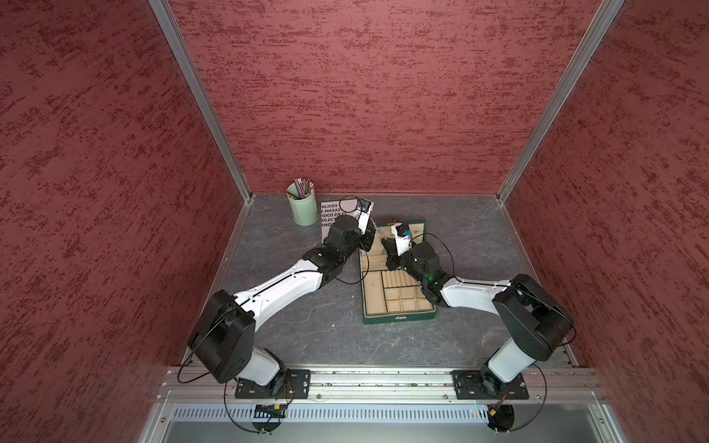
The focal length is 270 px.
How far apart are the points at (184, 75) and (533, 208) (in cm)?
131.7
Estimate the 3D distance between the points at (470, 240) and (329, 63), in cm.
82.3
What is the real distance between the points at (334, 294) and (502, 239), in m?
0.707
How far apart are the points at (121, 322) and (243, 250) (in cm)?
45.0
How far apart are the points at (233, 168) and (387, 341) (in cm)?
90.6
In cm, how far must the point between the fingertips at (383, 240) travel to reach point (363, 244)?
15.0
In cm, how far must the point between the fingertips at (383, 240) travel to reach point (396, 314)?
23.6
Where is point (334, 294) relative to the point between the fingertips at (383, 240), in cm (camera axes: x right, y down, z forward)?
-16.9, 19.3, 4.4
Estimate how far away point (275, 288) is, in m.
0.504
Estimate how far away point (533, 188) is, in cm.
105.8
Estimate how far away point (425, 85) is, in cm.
88.0
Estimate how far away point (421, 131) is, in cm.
101.6
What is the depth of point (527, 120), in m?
0.987
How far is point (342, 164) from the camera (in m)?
1.138
